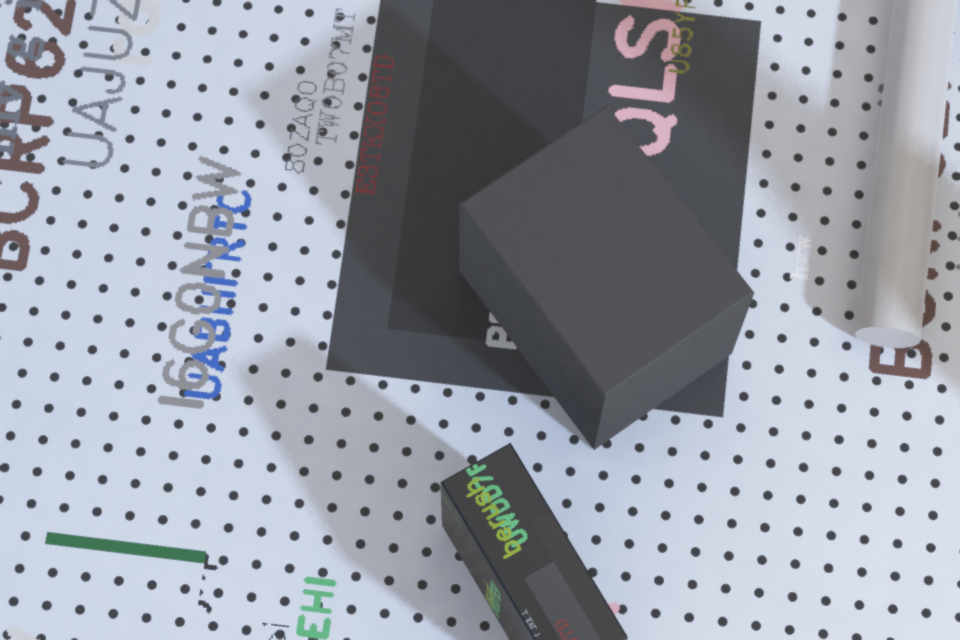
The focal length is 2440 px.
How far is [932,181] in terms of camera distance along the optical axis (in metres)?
0.943

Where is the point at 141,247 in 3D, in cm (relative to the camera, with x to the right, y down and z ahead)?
(-13.2, -2.8, 95.5)

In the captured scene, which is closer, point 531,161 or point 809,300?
point 531,161

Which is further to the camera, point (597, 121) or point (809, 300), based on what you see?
point (809, 300)

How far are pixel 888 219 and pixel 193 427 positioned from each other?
0.278 m

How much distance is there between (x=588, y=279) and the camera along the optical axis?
870mm

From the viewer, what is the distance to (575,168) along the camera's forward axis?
2.896 feet

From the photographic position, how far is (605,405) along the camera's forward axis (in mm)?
872

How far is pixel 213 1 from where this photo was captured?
0.986 metres

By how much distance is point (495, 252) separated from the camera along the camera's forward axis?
875mm

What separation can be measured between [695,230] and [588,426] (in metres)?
0.089

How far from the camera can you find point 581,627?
0.839 m

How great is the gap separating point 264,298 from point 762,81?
21.7 centimetres

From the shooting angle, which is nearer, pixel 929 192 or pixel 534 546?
pixel 534 546

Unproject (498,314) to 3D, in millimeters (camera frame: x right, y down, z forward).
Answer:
(7, -2, 936)

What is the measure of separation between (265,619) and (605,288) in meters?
0.180

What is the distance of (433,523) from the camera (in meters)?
0.923

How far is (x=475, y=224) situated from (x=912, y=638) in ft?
0.742

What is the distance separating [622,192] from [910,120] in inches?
5.37

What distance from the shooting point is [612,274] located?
87.1 centimetres

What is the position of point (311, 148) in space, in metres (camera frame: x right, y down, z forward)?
(-0.067, -0.068, 0.968)
